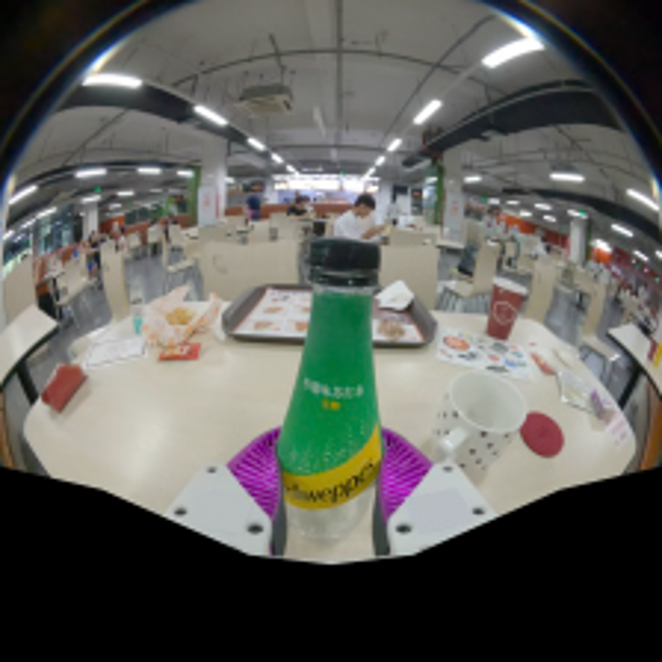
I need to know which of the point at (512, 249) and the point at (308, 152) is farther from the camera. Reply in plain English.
The point at (308, 152), by depth.
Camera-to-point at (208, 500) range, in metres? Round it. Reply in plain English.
0.07 m, roughly.
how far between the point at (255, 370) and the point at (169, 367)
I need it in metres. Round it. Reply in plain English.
About 0.15 m, straight-line.
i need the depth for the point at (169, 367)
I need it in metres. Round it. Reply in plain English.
I'd estimate 0.35 m.
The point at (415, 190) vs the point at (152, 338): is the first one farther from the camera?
yes
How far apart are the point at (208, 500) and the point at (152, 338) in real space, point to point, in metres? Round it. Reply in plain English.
Somewhere around 0.43 m.
